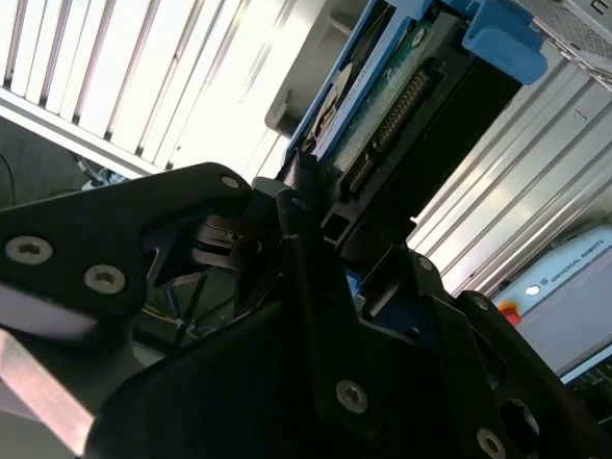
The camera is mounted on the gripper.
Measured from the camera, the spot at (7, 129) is 1.404 m away.
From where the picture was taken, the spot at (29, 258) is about 0.066 m away.
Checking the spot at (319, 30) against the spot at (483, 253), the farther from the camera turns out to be the spot at (483, 253).
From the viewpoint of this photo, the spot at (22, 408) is 0.073 m away.
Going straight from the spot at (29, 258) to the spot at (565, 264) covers 0.599 m.
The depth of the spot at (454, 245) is 0.566 m.
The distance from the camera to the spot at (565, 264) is 0.526 m.
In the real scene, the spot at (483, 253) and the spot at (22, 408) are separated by 0.580 m, point to point.
